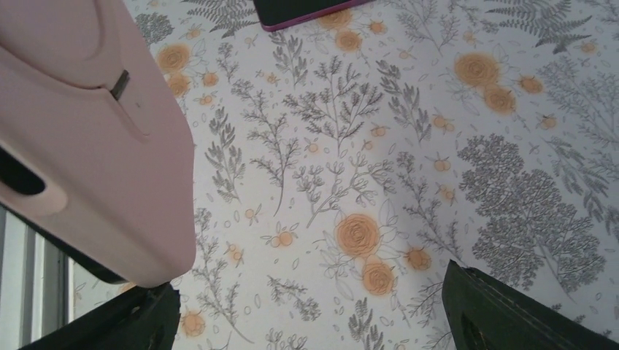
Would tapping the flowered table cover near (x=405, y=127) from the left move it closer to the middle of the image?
no

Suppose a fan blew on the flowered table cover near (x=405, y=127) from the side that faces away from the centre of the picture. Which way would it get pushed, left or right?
left

